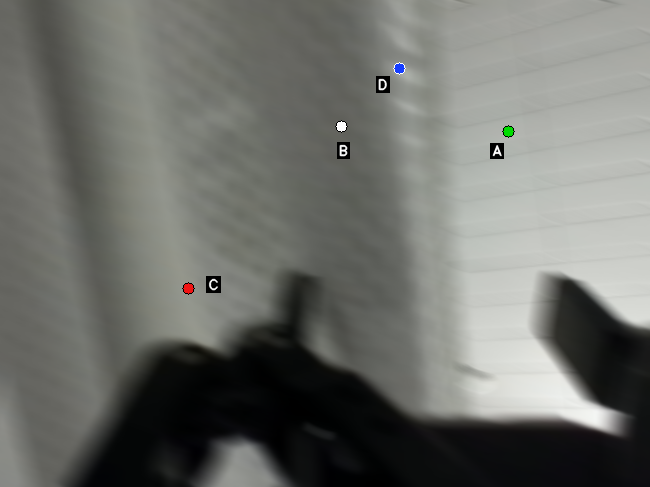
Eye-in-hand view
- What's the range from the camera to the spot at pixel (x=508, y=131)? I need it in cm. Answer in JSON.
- {"answer_cm": 100.9}
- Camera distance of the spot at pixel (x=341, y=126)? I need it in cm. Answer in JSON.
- {"answer_cm": 13.3}
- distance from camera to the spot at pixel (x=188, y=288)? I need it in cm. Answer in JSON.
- {"answer_cm": 17.2}
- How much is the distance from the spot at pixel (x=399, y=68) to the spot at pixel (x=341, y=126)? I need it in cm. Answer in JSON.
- {"answer_cm": 2.4}
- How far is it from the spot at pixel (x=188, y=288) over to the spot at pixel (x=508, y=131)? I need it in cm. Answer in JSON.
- {"answer_cm": 96.5}
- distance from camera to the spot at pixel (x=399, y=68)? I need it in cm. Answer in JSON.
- {"answer_cm": 13.8}
